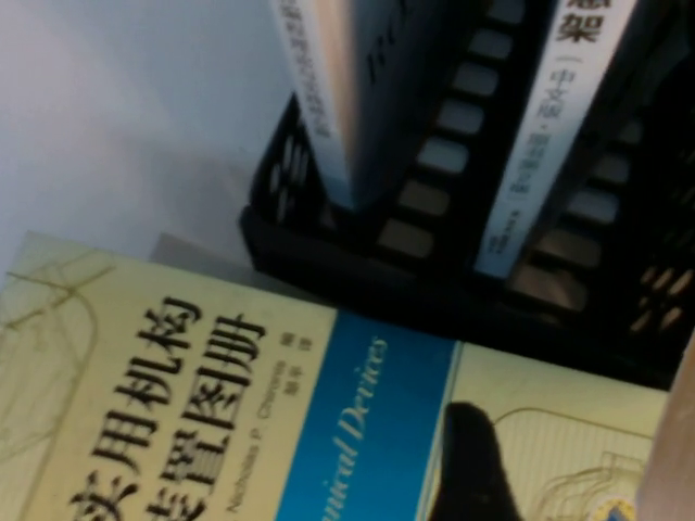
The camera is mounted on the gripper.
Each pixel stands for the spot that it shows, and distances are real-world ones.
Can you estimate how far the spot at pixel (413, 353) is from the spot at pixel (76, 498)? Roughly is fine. 12 centimetres
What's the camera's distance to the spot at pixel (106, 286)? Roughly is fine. 23 centimetres
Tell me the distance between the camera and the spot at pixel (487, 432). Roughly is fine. 10 centimetres
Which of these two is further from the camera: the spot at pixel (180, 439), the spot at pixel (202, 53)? the spot at pixel (202, 53)
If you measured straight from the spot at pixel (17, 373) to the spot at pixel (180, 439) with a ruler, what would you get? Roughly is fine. 6 centimetres
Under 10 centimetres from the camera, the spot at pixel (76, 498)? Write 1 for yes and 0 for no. 0
